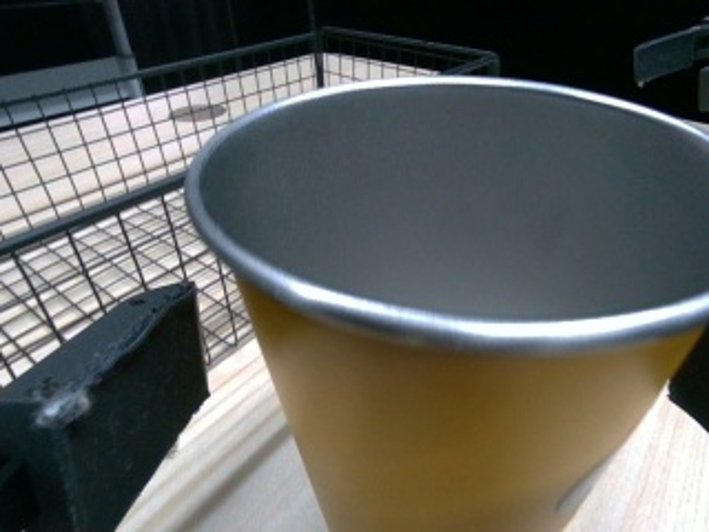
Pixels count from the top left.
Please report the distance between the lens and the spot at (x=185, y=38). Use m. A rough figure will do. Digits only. 2.30
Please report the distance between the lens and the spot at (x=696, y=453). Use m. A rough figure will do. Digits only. 0.15
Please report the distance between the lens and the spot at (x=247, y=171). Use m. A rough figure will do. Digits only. 0.09
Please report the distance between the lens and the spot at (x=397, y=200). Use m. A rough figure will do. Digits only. 0.12
